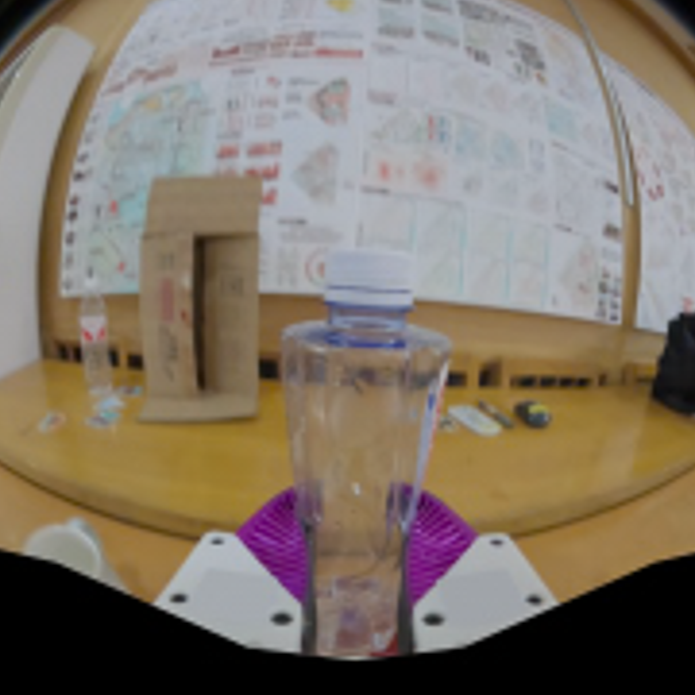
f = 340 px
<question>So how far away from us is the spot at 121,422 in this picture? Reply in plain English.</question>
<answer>The range from the camera to the spot at 121,422 is 453 millimeters.</answer>
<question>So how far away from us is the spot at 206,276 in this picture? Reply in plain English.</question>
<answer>The range from the camera to the spot at 206,276 is 568 millimeters.</answer>
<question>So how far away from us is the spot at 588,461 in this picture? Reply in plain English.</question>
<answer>The range from the camera to the spot at 588,461 is 411 millimeters.</answer>
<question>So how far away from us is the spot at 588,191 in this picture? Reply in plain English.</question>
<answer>The range from the camera to the spot at 588,191 is 696 millimeters.</answer>
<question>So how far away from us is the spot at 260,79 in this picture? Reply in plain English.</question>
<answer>The range from the camera to the spot at 260,79 is 610 millimeters.</answer>
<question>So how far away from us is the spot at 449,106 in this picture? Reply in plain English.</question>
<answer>The range from the camera to the spot at 449,106 is 645 millimeters.</answer>
